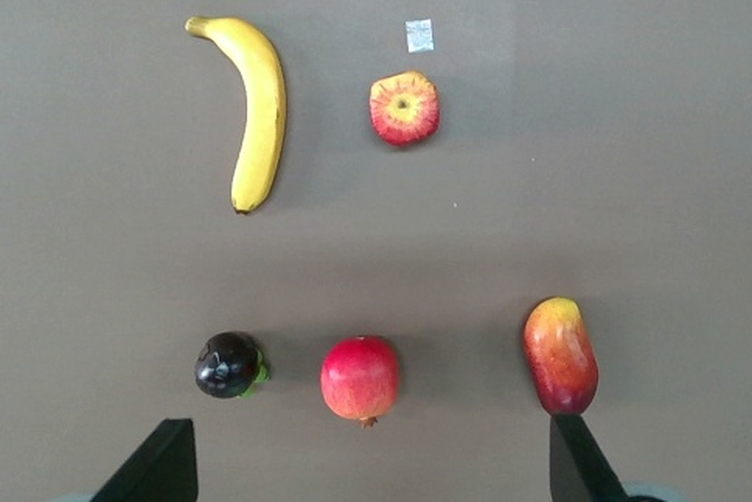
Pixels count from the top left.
(1) To centre the banana by extending the frame, which side should I extend, right or left?
Solution: left
(2) If this photo were mirrored top-to-bottom, would the apple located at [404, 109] appear on the right or left of the banana?
Solution: right
